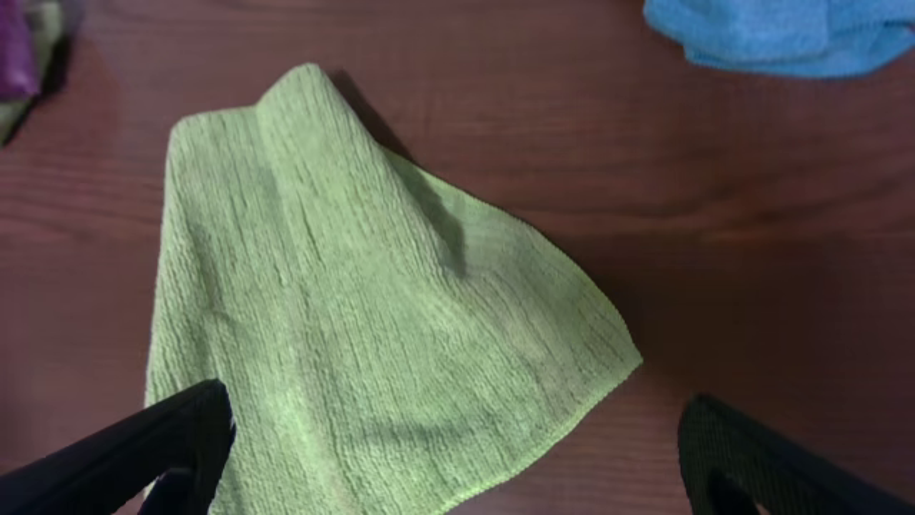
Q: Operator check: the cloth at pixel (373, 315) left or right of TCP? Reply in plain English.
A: Left!
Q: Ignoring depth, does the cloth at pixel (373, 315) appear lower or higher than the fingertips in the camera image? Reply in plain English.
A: The cloth at pixel (373, 315) is higher in the camera image.
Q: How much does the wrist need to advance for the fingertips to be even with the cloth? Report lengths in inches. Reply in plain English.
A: The cloth is 6.4 inches ahead.
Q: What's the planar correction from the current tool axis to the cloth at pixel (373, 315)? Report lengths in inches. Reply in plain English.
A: Shift 1.9 inches to the left and 2.9 inches down.
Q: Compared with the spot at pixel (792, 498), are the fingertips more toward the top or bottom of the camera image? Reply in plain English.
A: The fingertips are nearer the top of the camera image than the spot at pixel (792, 498).
